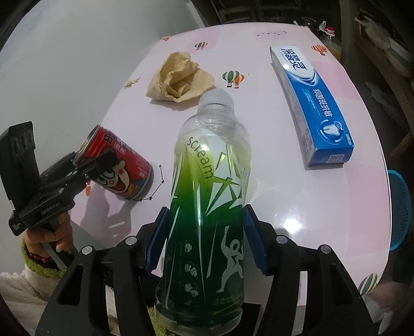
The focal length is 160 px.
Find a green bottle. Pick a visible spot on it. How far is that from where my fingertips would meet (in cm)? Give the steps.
Where the fingertips would meet: pixel (206, 214), depth ≈ 12.9 cm
Green bottle: pixel (209, 206), depth ≈ 10.0 cm
Forward = object depth - fingertip depth = 10.0 - 12.9 = -2.9 cm
Right of the fingertips ≈ 0.2 cm
Down from the fingertips ≈ -1.3 cm
Straight-line distance = √(forward² + right² + down²) = √((-2.9)² + 0.2² + (-1.3)²) = 3.2 cm
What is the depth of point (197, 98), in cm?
23.8
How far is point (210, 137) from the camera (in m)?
0.12
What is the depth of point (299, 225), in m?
0.12
